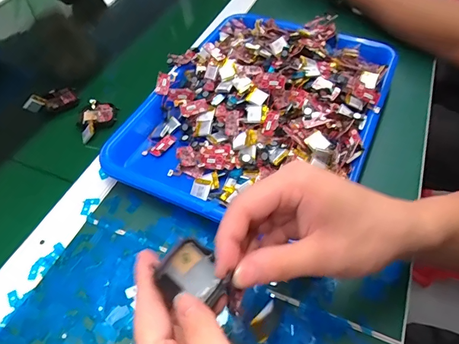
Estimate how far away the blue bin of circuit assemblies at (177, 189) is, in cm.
43.7
